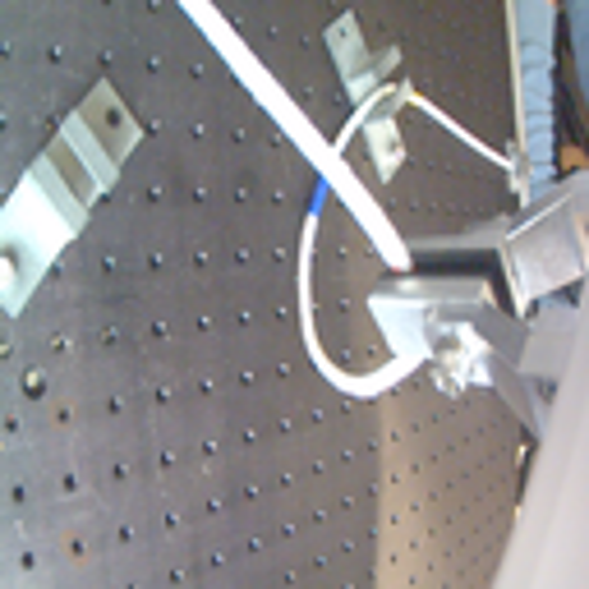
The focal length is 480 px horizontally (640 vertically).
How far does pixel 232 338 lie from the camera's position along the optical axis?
25.2 centimetres

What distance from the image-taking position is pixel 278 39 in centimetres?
26.7

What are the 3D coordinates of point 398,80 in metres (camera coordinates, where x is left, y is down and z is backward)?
(-0.078, -0.116, -0.334)

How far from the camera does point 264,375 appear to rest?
0.264 metres

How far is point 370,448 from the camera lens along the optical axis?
1.056 feet

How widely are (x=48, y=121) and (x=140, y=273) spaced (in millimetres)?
68

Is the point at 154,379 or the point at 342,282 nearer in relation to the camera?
the point at 154,379

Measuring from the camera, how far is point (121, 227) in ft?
0.703

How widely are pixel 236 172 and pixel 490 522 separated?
13.97 inches

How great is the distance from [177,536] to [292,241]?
13.7 cm

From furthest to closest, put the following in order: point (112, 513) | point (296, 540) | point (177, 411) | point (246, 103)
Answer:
point (296, 540), point (246, 103), point (177, 411), point (112, 513)

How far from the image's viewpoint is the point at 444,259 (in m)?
0.125

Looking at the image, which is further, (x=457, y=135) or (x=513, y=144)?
(x=513, y=144)

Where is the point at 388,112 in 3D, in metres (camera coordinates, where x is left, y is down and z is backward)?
(-0.062, -0.085, -0.291)

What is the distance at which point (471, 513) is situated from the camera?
0.402 metres

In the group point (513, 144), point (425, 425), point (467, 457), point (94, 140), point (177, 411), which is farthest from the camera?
point (513, 144)

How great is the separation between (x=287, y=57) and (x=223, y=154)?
0.065 metres

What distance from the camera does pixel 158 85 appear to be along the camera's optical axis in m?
0.224

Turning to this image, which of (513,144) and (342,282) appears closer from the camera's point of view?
(342,282)

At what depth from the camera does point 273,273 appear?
26.8cm

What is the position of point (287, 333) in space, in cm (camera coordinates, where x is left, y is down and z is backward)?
(0.2, 1.7, -27.3)

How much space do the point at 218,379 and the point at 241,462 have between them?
0.125 feet

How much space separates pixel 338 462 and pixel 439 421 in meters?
0.110
